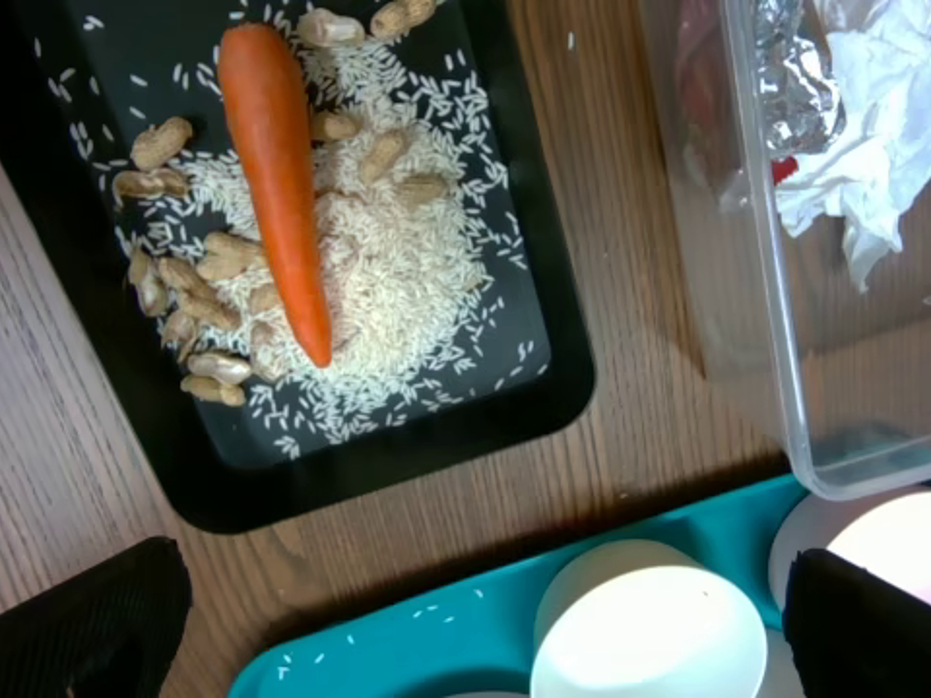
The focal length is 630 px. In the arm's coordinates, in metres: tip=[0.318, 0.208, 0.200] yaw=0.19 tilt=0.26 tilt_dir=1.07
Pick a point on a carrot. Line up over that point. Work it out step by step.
Carrot: pixel (260, 70)
Where the gripper would land: (415, 314)
Error right in the image ≈ -0.055 m
Error up in the image ≈ 0.097 m
Image right, in the arm's axes = (cos(yaw), sin(yaw)) = (cos(0.19), sin(0.19)) = (0.982, 0.189)
Image up, in the arm's axes = (-sin(yaw), cos(yaw)) = (-0.189, 0.982)
Move = error right × image right + error up × image up = -0.055 × (0.982, 0.189) + 0.097 × (-0.189, 0.982) = (-0.072, 0.085) m
New position = tip + move = (0.318, 0.208) + (-0.072, 0.085) = (0.246, 0.293) m
Length of the move = √((-0.072)² + 0.085²) = 0.111 m
Lined up before moving (within 0.02 m)? 0.111 ≥ 0.02, so no
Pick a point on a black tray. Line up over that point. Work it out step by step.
Black tray: pixel (235, 487)
Where the gripper would land: (415, 314)
Error right in the image ≈ -0.084 m
Error up in the image ≈ -0.078 m
Image right, in the arm's axes = (cos(yaw), sin(yaw)) = (cos(0.19), sin(0.19)) = (0.982, 0.189)
Image up, in the arm's axes = (-sin(yaw), cos(yaw)) = (-0.189, 0.982)
Move = error right × image right + error up × image up = -0.084 × (0.982, 0.189) + (-0.078) × (-0.189, 0.982) = (-0.068, -0.092) m
New position = tip + move = (0.318, 0.208) + (-0.068, -0.092) = (0.250, 0.116) m
Length of the move = √((-0.068)² + (-0.092)²) = 0.114 m
Lined up before moving (within 0.02 m)? 0.114 ≥ 0.02, so no
